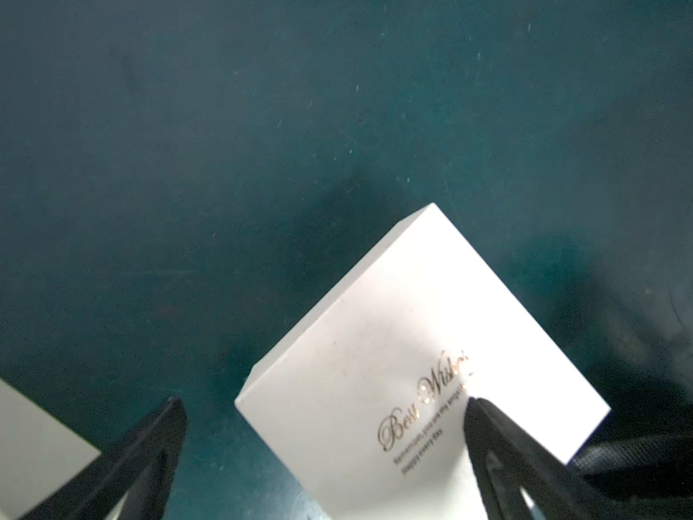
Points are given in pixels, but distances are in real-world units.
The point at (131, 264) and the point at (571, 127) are 8.4 inches apart.
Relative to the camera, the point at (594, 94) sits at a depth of 6.0 inches.
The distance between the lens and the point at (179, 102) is 4.9 inches.
